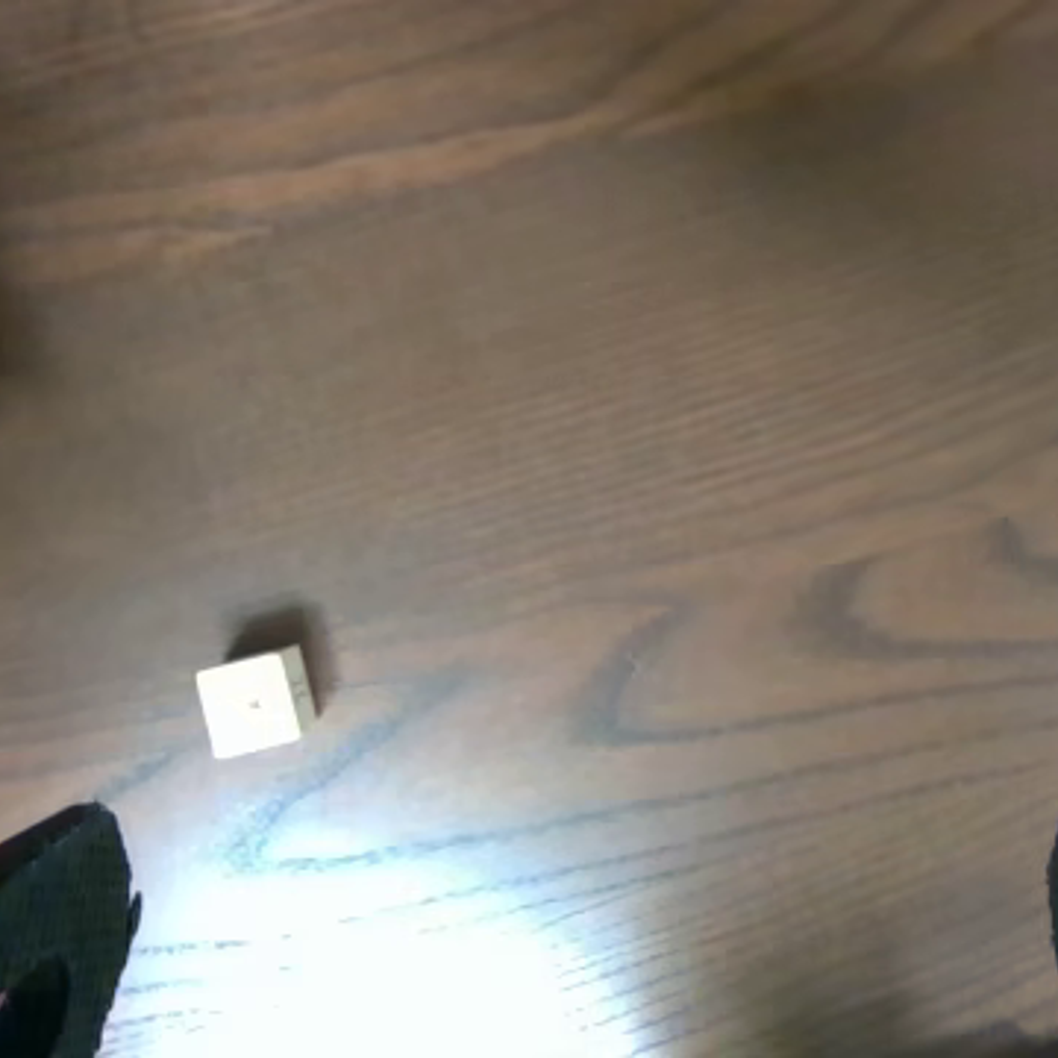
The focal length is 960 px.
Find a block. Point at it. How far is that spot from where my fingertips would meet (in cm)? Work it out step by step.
Where the fingertips would meet: pixel (574, 875), depth ≈ 9.5 cm
Block: pixel (254, 692), depth ≈ 32.6 cm
Forward = object depth − fingertip depth = 32.6 − 9.5 = 23.1 cm
Right of the fingertips ≈ -11.0 cm
Down from the fingertips ≈ 2.3 cm
Distance = √(forward² + right² + down²) = √(23.1² + (-11.0)² + 2.3²) = 25.7 cm
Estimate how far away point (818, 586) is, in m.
0.364
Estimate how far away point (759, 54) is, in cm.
36.7
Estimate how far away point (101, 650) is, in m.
0.355
